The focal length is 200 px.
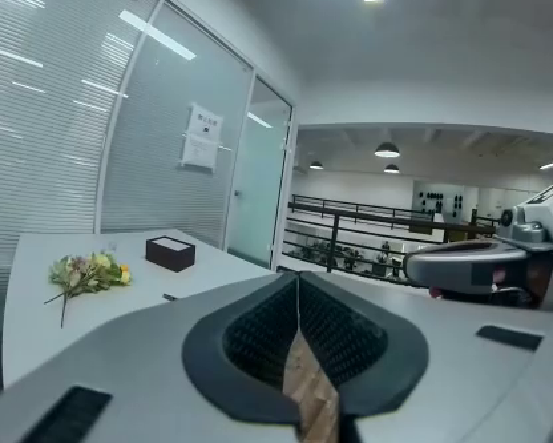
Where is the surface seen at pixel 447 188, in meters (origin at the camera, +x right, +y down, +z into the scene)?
(5.375, -0.814, 5.029)

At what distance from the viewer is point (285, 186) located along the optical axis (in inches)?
106.94

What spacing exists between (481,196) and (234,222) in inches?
285.92

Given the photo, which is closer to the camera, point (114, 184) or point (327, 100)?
point (114, 184)

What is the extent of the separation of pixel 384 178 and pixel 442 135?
2.051 metres

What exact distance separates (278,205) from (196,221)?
4.328 ft

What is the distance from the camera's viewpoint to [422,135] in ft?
13.711

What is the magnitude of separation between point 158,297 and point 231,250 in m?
1.598

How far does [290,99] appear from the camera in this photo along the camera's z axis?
236.2 centimetres

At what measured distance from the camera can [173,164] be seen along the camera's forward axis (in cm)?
136.8

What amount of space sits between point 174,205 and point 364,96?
255.6 centimetres

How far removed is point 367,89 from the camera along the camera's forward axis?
2113mm

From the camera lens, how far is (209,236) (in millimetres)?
1825

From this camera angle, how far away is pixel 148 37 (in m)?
0.874

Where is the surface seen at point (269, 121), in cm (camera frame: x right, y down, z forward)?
(-10.6, -120.8, 224.8)

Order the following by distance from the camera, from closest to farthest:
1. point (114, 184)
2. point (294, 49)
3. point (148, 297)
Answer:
point (148, 297) < point (114, 184) < point (294, 49)

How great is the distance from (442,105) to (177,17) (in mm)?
2859

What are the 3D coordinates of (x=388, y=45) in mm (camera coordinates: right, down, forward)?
(1556, -2383, 1850)

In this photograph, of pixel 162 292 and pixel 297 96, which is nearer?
pixel 162 292

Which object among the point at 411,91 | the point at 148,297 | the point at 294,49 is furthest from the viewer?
the point at 294,49

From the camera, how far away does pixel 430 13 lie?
115.4 cm

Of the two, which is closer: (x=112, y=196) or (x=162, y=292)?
(x=162, y=292)

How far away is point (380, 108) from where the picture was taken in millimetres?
2076
